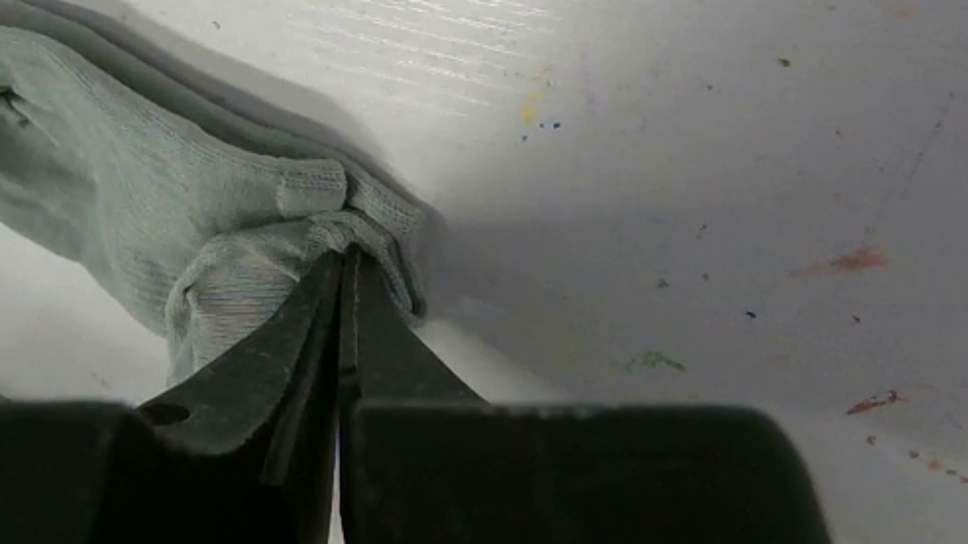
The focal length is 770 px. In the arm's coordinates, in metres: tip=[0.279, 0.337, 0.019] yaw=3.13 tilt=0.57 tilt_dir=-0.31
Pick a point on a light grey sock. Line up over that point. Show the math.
Light grey sock: at (197, 213)
Where the gripper would land: (368, 244)
Offset right in the picture ≈ -0.032 m
Offset up in the picture ≈ 0.004 m
Picture right, in the arm's axes = (cos(yaw), sin(yaw)) = (cos(3.13), sin(3.13)) = (-1.000, 0.012)
Picture up, in the arm's axes = (-sin(yaw), cos(yaw)) = (-0.012, -1.000)
Move = offset right × picture right + offset up × picture up = -0.032 × (-1.000, 0.012) + 0.004 × (-0.012, -1.000) = (0.032, -0.004) m
Goal = tip + move = (0.279, 0.337) + (0.032, -0.004) = (0.311, 0.333) m
Length of the move = √(0.032² + (-0.004)²) = 0.032 m
Lined up before the move (within 0.02 m)? 0.032 ≥ 0.02, so no
